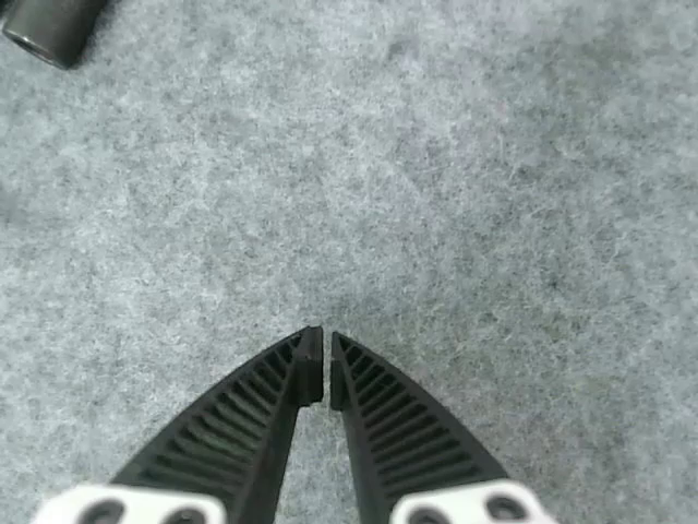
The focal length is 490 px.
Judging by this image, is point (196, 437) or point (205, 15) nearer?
point (196, 437)

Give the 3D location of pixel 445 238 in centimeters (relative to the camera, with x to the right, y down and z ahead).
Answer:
(2.5, -0.7, 14.1)

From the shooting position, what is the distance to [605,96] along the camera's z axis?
14.4 centimetres

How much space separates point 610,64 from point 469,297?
0.08 m

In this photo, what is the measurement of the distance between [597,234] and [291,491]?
0.11 meters

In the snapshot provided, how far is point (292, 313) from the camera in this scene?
0.14 metres

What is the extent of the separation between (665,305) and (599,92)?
64 millimetres

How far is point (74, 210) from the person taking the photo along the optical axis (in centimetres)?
14.5

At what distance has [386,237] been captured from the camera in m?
0.14

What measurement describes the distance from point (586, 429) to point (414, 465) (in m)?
0.07

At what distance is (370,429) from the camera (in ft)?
0.32

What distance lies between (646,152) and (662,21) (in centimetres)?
4.1

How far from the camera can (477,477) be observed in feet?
0.27

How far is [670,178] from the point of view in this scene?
141 mm

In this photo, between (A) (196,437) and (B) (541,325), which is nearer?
(A) (196,437)

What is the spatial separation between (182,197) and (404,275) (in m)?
0.07

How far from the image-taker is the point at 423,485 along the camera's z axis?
83mm

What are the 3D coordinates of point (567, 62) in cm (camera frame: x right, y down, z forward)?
(6.1, -5.9, 14.5)

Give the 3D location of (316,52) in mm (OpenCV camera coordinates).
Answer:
(-13, -63, 148)

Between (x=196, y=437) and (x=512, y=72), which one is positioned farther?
(x=512, y=72)

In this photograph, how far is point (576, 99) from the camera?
144mm
